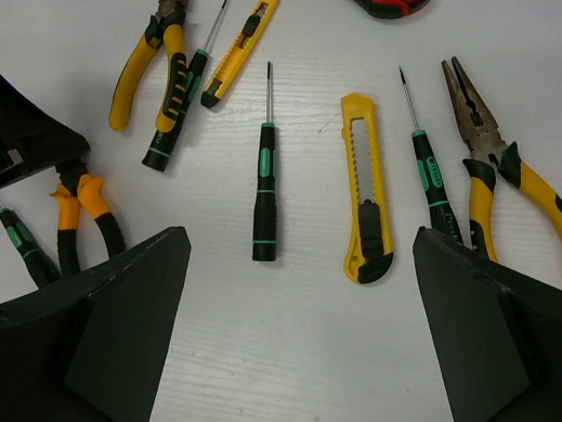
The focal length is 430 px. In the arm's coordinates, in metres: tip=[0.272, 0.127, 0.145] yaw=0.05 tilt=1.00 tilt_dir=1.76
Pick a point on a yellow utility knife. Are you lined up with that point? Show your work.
Yellow utility knife: pixel (370, 250)
Where the gripper would land if lowered straight down: (348, 235)
Gap right in the image ≈ 0.015 m
Gap up in the image ≈ -0.010 m
Image right, in the arm's axes = (cos(yaw), sin(yaw)) = (cos(0.05), sin(0.05)) = (0.999, 0.050)
Image up, in the arm's axes = (-sin(yaw), cos(yaw)) = (-0.050, 0.999)
Move = gap right × image right + gap up × image up = 0.015 × (0.999, 0.050) + (-0.010) × (-0.050, 0.999) = (0.015, -0.009) m
Goal = tip + move = (0.272, 0.127) + (0.015, -0.009) = (0.287, 0.118) m
Length of the move = √(0.015² + (-0.009)²) = 0.017 m
Lined up (within 0.02 m)? 0.017 < 0.02, so yes
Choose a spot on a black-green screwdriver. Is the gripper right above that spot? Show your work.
Black-green screwdriver: pixel (443, 217)
Where the gripper would land if lowered straight down: (348, 235)
Gap right in the image ≈ 0.060 m
Gap up in the image ≈ 0.010 m
Image right, in the arm's axes = (cos(yaw), sin(yaw)) = (cos(0.05), sin(0.05)) = (0.999, 0.050)
Image up, in the arm's axes = (-sin(yaw), cos(yaw)) = (-0.050, 0.999)
Move = gap right × image right + gap up × image up = 0.060 × (0.999, 0.050) + 0.010 × (-0.050, 0.999) = (0.059, 0.013) m
Goal = tip + move = (0.272, 0.127) + (0.059, 0.013) = (0.331, 0.140) m
Length of the move = √(0.059² + 0.013²) = 0.060 m
Lined up (within 0.02 m)? 0.060 ≥ 0.02, so no
